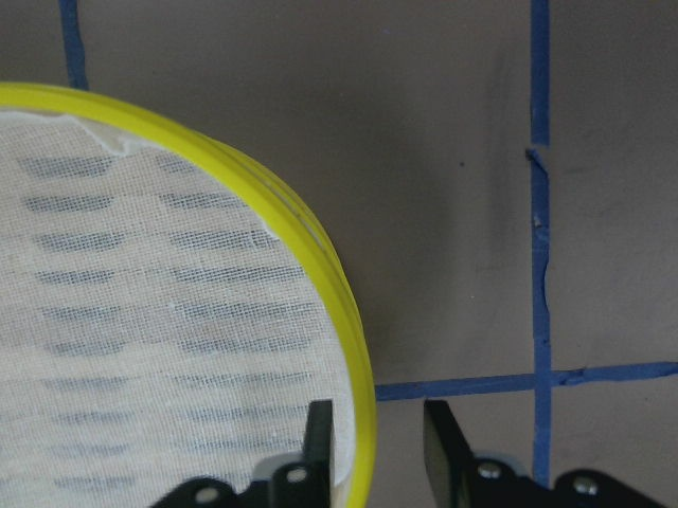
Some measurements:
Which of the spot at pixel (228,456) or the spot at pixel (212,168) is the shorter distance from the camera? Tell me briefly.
The spot at pixel (212,168), it seems.

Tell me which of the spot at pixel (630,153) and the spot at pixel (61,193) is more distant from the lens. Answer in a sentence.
The spot at pixel (630,153) is deeper.

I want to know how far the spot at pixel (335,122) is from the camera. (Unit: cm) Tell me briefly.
Maybe 26.0 centimetres.

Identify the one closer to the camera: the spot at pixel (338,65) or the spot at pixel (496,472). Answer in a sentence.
It's the spot at pixel (496,472).

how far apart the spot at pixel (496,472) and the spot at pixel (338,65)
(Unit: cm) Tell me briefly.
Roughly 21.0 centimetres.

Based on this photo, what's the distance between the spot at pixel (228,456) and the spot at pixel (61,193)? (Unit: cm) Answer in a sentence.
That's roughly 11.7 centimetres.

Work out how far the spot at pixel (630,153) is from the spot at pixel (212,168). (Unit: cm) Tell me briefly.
About 23.3 centimetres, straight-line.

